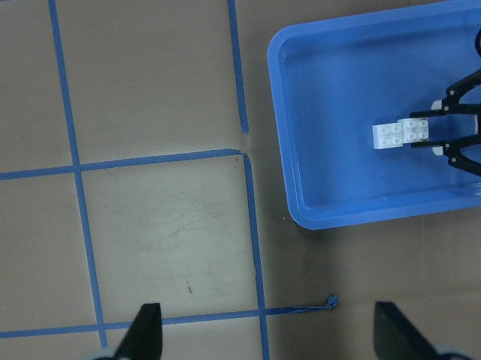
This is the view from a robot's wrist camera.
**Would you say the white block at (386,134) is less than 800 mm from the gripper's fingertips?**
Yes.

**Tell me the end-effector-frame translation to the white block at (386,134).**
176 mm right / 85 mm up / 313 mm forward.

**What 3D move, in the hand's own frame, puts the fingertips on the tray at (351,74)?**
132 mm right / 166 mm up / 332 mm forward.

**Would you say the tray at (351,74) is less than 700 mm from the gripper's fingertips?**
Yes.

